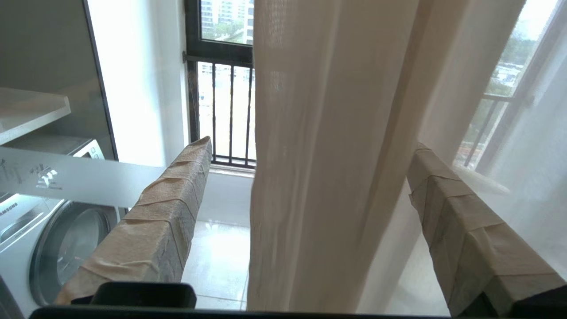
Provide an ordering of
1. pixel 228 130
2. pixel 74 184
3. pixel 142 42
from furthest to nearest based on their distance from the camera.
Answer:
1. pixel 228 130
2. pixel 142 42
3. pixel 74 184

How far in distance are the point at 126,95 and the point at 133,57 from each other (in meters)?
0.189

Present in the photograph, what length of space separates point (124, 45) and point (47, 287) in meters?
1.015

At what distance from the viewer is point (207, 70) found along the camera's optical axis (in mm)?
1762

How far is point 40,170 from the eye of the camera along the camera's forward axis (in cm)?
37.2

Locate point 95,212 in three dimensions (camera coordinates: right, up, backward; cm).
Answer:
(-78.9, -19.6, -117.7)

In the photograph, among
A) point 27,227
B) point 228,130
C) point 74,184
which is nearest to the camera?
point 74,184

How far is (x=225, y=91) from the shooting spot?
71.25 inches

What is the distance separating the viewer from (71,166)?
37.3cm

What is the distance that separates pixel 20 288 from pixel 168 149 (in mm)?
1090

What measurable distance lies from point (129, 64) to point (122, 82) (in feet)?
0.317

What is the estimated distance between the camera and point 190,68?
1.755 metres

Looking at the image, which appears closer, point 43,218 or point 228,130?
point 43,218

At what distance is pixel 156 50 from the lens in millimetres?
1555

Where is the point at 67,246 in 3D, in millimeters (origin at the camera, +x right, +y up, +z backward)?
(-826, -306, -1071)

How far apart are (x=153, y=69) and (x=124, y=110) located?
1.063 ft

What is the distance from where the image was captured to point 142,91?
1.489 meters

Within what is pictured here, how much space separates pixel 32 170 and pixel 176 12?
147.2 centimetres

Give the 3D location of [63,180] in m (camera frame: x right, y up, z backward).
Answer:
(-0.293, -0.020, -0.373)

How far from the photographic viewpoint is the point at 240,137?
6.432 feet

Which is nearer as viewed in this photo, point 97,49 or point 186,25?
point 97,49

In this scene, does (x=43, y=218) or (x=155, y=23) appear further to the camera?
(x=155, y=23)

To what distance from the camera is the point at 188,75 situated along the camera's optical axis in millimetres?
1765
